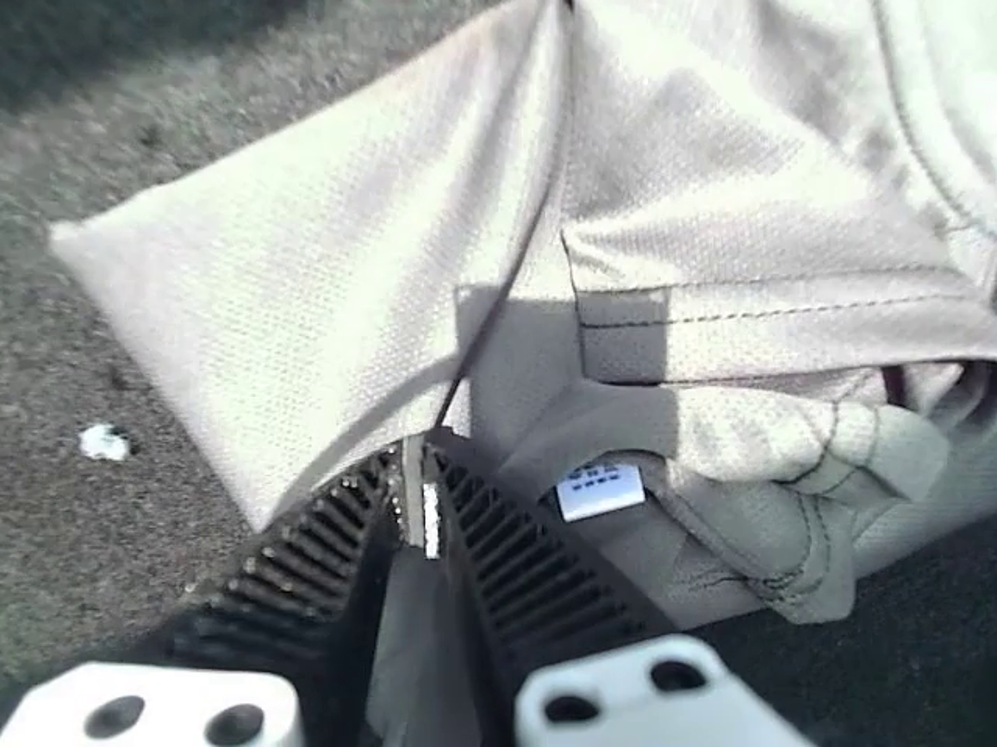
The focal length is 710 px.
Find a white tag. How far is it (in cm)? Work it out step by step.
Location: (597, 489)
Edges: (558, 499), (639, 478)
Apparent span = √((639 − 558)² + (499 − 478)²) = 84 px
Physical span ≈ 1.6 cm
Depth = focal length × physical span ÷ apparent span = 710 × 1.6 ÷ 84 = 13.5 cm
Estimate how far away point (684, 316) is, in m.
0.129
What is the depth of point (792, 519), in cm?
14.2
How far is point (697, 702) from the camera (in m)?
0.073
